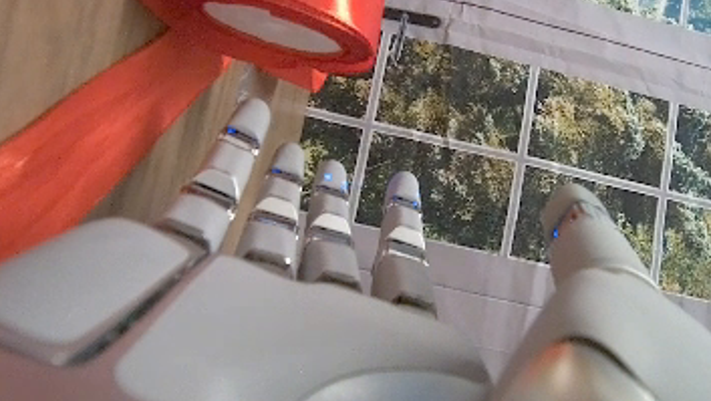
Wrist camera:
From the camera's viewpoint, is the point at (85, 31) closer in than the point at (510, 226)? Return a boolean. true
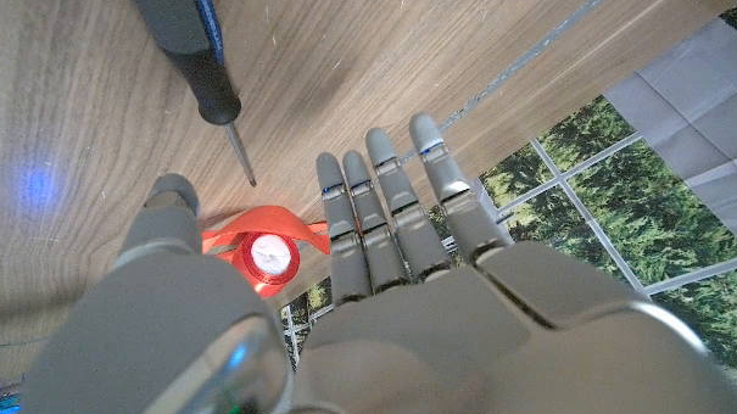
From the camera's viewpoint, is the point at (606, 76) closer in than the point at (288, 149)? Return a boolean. false
